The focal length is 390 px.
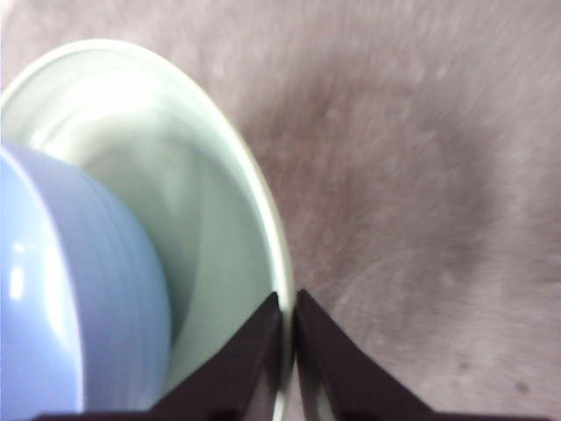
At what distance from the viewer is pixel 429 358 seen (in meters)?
0.195

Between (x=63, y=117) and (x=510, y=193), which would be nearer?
(x=63, y=117)

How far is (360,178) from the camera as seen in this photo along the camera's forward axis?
0.240 m

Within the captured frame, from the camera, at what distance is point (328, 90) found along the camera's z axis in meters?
0.270

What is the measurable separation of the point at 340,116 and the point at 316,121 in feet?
0.059

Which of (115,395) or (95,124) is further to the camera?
(95,124)

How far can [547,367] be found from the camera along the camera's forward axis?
17.0 centimetres

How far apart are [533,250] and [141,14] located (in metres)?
0.428

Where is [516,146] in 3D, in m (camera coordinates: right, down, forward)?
(0.115, -0.032, 0.200)

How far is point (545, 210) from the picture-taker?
186 mm

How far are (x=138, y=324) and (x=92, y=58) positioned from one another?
9.9 cm

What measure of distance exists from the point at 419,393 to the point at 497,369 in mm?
38

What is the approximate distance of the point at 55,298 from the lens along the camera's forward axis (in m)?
0.164

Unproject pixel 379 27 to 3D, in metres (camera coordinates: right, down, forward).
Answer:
(0.061, -0.120, 0.261)

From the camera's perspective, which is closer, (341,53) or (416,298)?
(416,298)

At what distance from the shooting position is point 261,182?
11.3cm

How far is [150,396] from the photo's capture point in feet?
0.403
